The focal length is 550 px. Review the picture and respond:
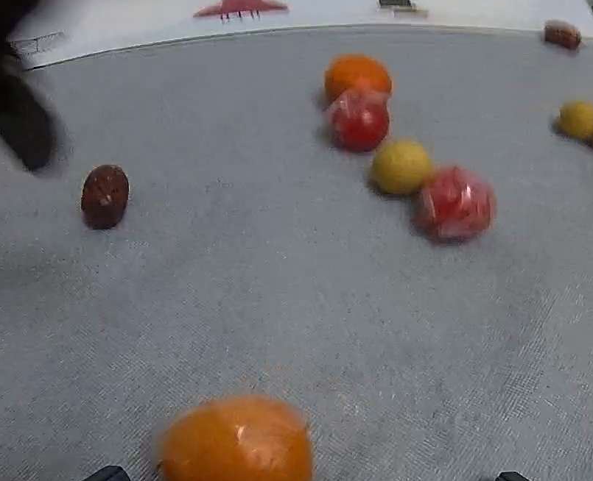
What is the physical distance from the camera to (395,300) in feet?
0.648

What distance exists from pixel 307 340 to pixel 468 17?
1.228 feet

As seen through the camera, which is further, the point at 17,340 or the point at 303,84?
the point at 303,84

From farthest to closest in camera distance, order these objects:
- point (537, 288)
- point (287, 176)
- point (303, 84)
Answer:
point (303, 84), point (287, 176), point (537, 288)

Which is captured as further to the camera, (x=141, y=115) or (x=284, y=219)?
(x=141, y=115)

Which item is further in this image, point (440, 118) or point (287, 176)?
point (440, 118)

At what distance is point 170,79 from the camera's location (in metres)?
0.357

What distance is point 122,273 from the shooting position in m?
0.213

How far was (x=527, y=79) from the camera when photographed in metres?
0.351

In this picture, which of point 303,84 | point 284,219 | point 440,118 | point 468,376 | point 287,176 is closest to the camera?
point 468,376

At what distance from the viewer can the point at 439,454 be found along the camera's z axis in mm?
148

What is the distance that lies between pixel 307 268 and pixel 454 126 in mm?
141

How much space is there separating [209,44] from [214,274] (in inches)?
10.00

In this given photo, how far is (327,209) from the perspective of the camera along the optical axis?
0.786 ft

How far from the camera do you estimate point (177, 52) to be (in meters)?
0.394

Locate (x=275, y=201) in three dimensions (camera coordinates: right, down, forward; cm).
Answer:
(-0.9, -1.8, 24.5)

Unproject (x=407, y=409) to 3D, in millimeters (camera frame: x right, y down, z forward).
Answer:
(34, 51, 161)

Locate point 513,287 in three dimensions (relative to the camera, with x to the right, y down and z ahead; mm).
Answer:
(83, 16, 201)

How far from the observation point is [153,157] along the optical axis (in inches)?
11.03

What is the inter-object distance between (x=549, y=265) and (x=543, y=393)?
0.220 ft

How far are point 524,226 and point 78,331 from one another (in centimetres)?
18.9

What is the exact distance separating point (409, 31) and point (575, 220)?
0.786 feet

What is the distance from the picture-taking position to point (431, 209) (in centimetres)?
22.1
